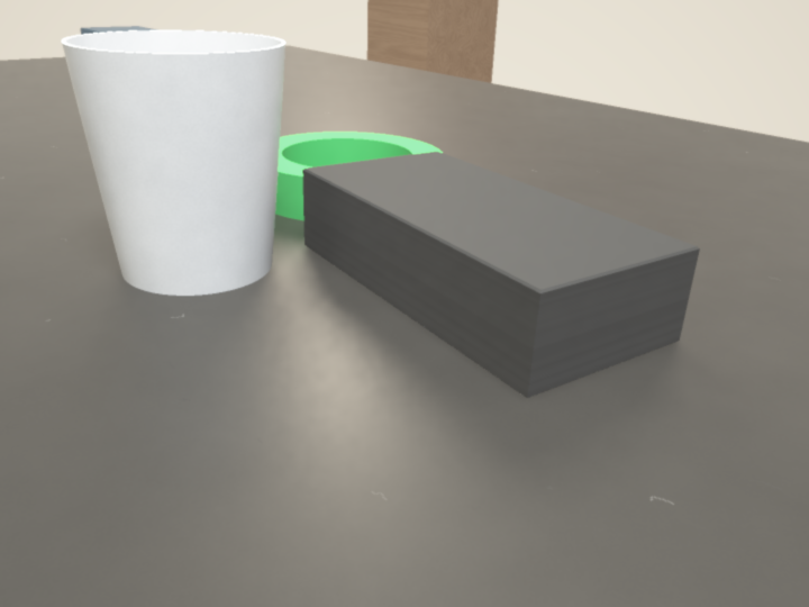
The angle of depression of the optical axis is 25 deg.
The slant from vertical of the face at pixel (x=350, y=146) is 0 deg.
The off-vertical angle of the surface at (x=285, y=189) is 0 deg.
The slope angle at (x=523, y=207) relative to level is 0 deg.
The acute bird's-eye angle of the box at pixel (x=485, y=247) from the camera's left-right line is 56 deg.
